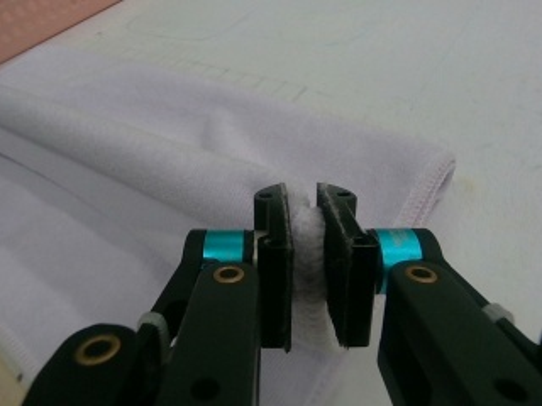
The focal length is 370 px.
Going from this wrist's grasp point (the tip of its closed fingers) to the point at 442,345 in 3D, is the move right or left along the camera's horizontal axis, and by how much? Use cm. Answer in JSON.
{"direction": "right", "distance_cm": 1.7}

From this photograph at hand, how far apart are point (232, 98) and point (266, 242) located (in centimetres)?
19.0

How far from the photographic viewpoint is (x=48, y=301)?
18.1cm

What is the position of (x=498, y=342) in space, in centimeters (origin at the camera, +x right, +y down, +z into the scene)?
(3.2, 1.9, 5.1)

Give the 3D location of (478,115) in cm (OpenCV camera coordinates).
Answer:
(12.3, -5.2, 22.1)

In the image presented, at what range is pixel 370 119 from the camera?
0.234 metres

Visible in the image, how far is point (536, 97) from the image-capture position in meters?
0.224

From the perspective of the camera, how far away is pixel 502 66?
24.9cm

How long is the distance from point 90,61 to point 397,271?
38.2 centimetres

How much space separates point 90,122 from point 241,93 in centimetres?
10.4

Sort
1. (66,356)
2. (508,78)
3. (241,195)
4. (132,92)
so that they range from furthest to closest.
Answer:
(132,92)
(508,78)
(241,195)
(66,356)

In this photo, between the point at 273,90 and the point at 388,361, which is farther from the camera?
the point at 273,90

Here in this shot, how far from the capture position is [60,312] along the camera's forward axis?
0.175 meters

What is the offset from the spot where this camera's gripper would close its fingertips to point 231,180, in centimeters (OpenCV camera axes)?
(-2.1, -1.4, 1.8)

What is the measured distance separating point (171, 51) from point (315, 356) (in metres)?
0.319

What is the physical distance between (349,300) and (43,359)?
0.151m

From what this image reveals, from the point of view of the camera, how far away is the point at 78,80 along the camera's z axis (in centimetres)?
32.9

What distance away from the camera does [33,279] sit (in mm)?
191

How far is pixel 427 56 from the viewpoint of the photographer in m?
0.271

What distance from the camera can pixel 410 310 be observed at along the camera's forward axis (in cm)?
5.9

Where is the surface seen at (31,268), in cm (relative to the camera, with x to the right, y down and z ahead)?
(-13.0, 3.5, 19.7)

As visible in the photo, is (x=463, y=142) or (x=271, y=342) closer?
(x=271, y=342)

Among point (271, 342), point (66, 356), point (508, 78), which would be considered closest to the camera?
point (66, 356)

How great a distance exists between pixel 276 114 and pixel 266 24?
0.174 m

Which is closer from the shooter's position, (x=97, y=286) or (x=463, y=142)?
(x=97, y=286)

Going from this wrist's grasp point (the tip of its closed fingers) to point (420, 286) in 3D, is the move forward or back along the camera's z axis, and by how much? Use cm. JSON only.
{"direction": "back", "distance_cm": 4.8}

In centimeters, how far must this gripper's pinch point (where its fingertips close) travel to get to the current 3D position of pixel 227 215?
3.0
